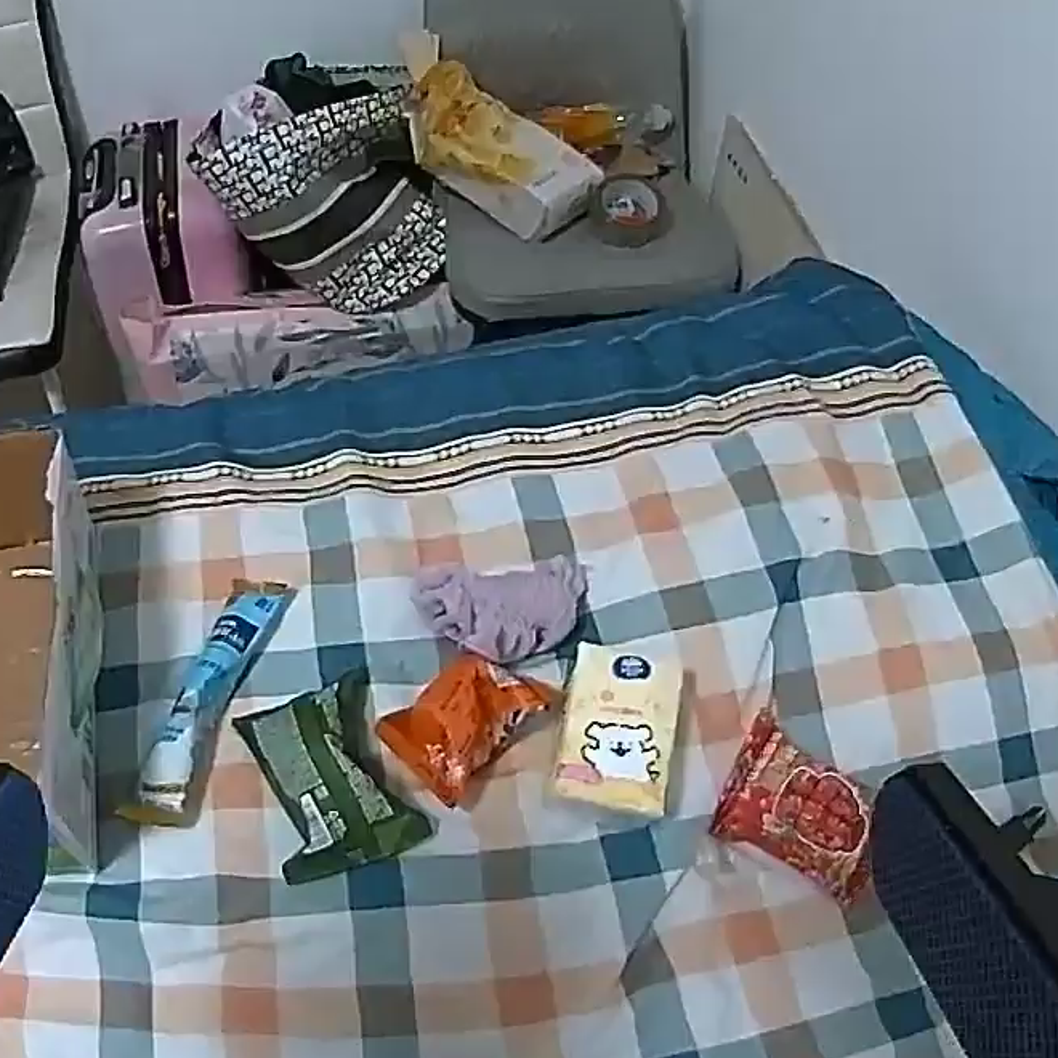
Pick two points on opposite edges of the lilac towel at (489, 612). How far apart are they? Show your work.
Physical size ≈ 9.2 cm
Edges: (425, 617), (578, 606)
Apparent size = √((578 - 425)² + (617 - 606)²) = 153 px
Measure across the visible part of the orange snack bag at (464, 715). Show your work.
Physical size ≈ 7.5 cm
Edges: (410, 773), (505, 673)
Apparent size = √((505 - 410)² + (773 - 673)²) = 138 px
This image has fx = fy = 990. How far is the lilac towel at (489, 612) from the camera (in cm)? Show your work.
Distance from the camera = focal length · physical size / apparent size = 990 · 9.2 / 153 = 59.5 cm
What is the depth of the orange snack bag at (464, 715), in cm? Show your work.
Distance from the camera = focal length · physical size / apparent size = 990 · 7.5 / 138 = 53.8 cm
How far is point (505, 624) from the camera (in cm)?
57.8
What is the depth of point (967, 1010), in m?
0.085
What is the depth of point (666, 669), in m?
0.532
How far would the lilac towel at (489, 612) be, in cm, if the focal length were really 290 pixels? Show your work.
Distance from the camera = focal length · physical size / apparent size = 290 · 9.2 / 153 = 17.4 cm
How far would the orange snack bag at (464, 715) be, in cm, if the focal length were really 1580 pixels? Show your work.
Distance from the camera = focal length · physical size / apparent size = 1580 · 7.5 / 138 = 85.9 cm
